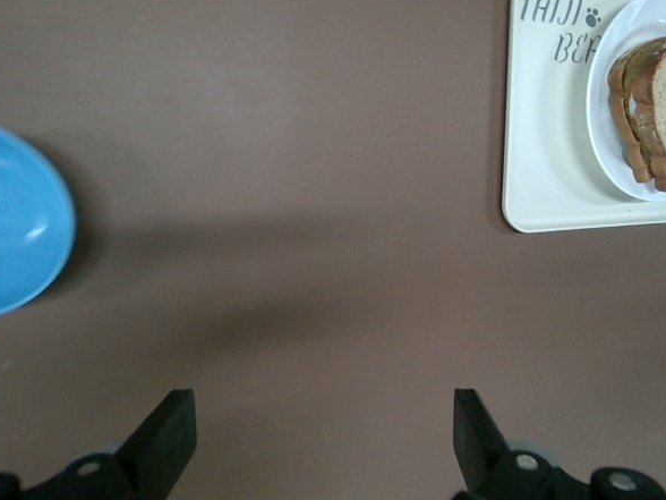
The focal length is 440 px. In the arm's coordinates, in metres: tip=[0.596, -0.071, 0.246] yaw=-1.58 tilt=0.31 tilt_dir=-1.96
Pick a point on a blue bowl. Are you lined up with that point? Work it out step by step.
Blue bowl: at (31, 215)
Where the gripper would land: (264, 251)
Error right in the image ≈ -0.172 m
Error up in the image ≈ 0.045 m
Image right, in the arm's axes = (cos(yaw), sin(yaw)) = (cos(-1.58), sin(-1.58)) = (-0.009, -1.000)
Image up, in the arm's axes = (-sin(yaw), cos(yaw)) = (1.000, -0.009)
Move = error right * image right + error up * image up = -0.172 * (-0.009, -1.000) + 0.045 * (1.000, -0.009) = (0.047, 0.172) m
New position = tip + move = (0.596, -0.071) + (0.047, 0.172) = (0.643, 0.101) m
Distance to move = sqrt(0.047^2 + 0.172^2) = 0.178 m
Lined up (within 0.02 m)? 0.178 >= 0.02, so no
